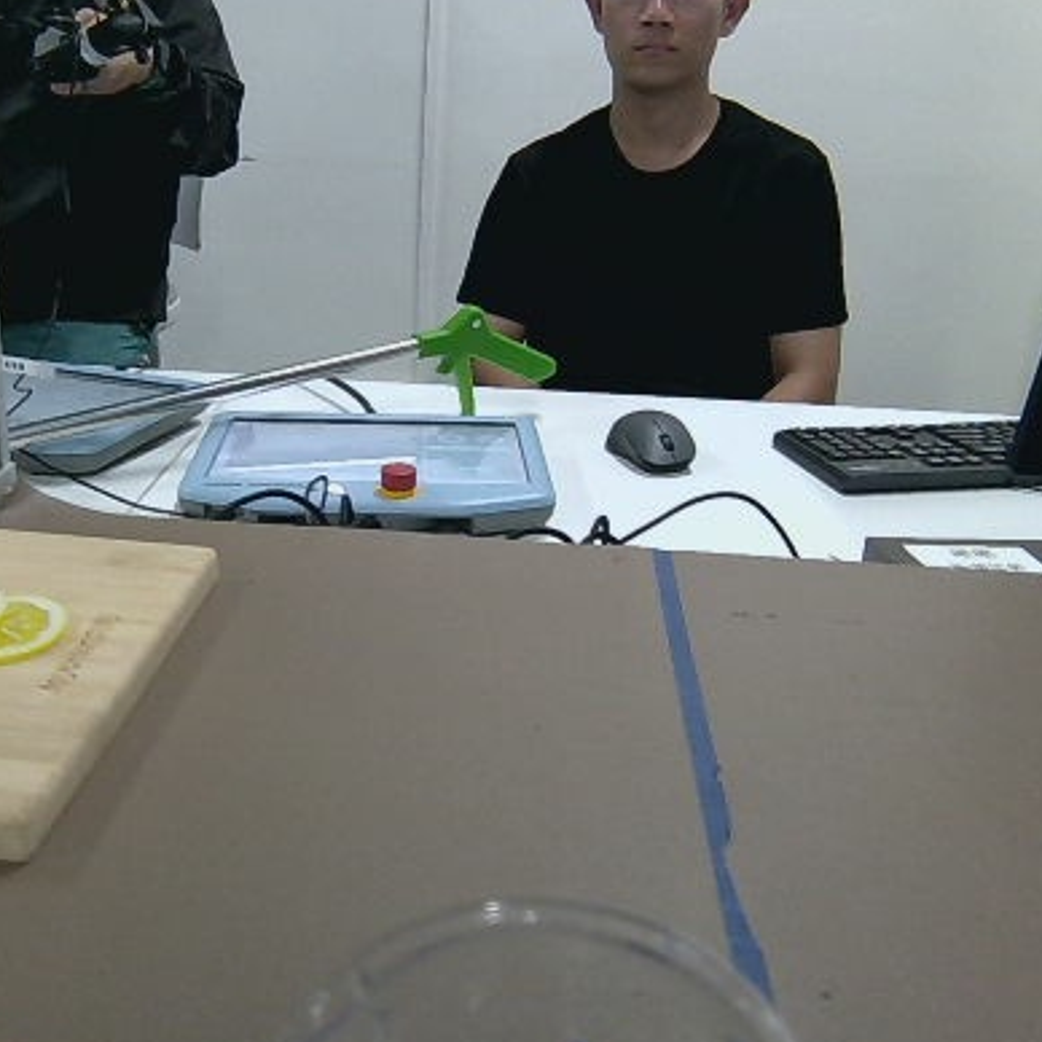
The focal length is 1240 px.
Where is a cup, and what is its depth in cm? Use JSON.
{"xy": [503, 1024], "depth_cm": 32.7}
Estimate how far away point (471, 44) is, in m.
2.412
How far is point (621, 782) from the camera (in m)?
0.478
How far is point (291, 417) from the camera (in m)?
1.144
